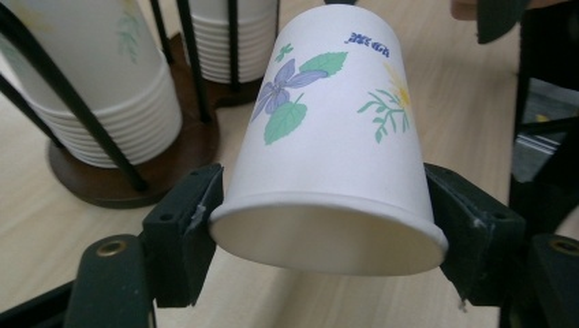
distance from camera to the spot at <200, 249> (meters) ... 0.072
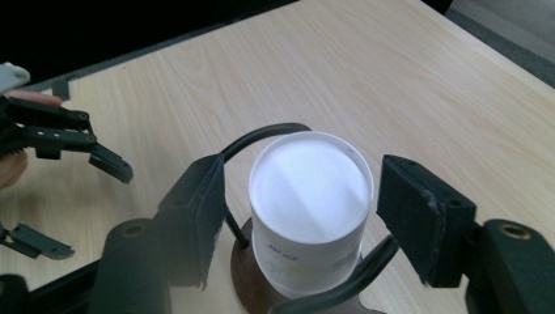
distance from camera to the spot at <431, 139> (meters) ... 0.295
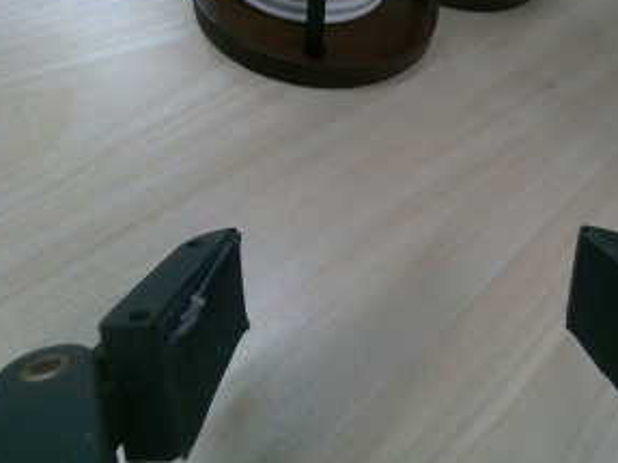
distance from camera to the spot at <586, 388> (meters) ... 0.127
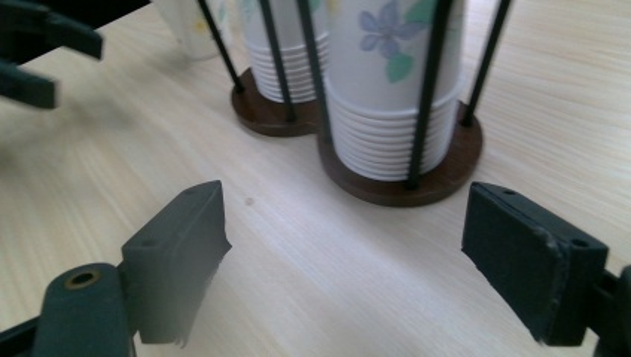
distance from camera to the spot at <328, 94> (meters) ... 0.177
